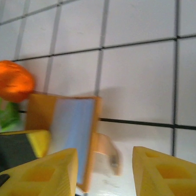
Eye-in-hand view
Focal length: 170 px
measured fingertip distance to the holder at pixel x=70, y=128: 131 mm
